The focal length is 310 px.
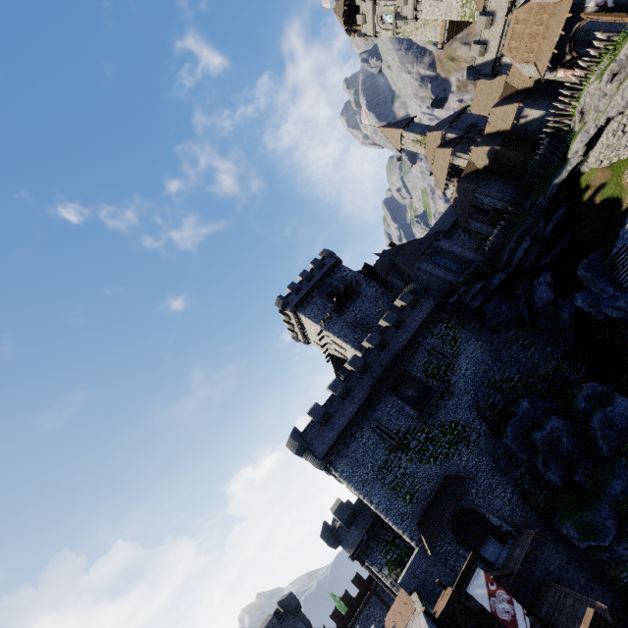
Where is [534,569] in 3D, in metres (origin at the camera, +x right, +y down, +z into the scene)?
(15.04, 17.45, 21.44)

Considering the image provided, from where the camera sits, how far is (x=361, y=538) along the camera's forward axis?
91.4ft

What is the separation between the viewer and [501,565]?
21.7 meters

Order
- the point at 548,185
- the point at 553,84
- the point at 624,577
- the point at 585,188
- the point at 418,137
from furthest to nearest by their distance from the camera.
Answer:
the point at 418,137, the point at 553,84, the point at 548,185, the point at 585,188, the point at 624,577

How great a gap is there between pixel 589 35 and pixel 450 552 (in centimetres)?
5019

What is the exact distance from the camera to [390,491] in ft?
83.0

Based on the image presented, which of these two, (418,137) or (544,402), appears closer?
(544,402)

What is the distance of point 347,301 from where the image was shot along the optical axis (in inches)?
1651

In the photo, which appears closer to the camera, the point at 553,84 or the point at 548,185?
the point at 548,185

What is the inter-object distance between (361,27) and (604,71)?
5312 cm

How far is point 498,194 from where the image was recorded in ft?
117

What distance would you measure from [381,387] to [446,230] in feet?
119

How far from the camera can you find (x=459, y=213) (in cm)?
4116

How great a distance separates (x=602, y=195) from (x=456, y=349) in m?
16.9

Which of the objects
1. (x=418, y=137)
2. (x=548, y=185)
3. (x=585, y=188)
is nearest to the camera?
(x=585, y=188)

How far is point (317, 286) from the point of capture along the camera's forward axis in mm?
43906

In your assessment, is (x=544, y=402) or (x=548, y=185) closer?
(x=544, y=402)

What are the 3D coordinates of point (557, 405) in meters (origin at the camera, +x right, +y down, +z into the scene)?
(19.11, 7.19, 24.61)

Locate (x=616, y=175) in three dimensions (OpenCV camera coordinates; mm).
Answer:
(23635, -10841, 24516)

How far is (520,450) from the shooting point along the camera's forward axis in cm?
2328

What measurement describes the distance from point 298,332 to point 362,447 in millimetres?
23565

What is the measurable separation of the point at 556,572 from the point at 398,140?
2198 inches

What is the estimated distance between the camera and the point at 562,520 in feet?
65.9
